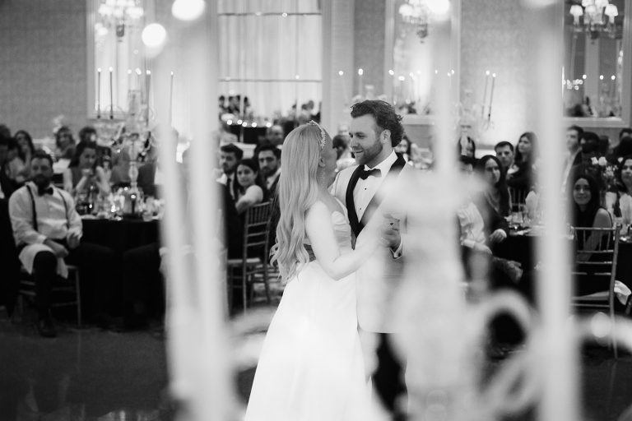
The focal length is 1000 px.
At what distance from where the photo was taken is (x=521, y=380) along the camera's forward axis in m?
3.59

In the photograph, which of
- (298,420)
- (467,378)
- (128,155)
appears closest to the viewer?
(467,378)

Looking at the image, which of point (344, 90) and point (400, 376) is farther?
point (344, 90)

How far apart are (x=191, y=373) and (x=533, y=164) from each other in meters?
8.80

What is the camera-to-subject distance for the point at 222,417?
1124mm

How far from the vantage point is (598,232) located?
19.9ft

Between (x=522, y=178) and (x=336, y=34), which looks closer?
(x=522, y=178)

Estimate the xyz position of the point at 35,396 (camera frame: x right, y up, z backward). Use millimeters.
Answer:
(-1395, -928, -4973)

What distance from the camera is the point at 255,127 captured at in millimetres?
14445

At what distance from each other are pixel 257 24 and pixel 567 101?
199 inches

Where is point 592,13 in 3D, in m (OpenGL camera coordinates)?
(3.51, 2.51, -12.70)

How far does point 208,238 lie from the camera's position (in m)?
1.05

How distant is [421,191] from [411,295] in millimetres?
121

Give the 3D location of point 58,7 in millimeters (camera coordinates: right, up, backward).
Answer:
(-3897, 3074, -15133)

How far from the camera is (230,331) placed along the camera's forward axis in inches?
261

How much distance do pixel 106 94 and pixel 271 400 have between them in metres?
12.3

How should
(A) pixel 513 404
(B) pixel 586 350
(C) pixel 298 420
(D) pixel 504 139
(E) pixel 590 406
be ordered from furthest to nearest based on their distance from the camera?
(D) pixel 504 139, (B) pixel 586 350, (E) pixel 590 406, (C) pixel 298 420, (A) pixel 513 404

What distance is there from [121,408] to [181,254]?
3.92m

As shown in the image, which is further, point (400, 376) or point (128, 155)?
point (128, 155)

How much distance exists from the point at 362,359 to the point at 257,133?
37.0ft

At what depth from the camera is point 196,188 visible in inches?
41.7

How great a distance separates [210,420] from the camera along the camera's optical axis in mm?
1126

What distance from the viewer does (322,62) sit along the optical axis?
14000 mm
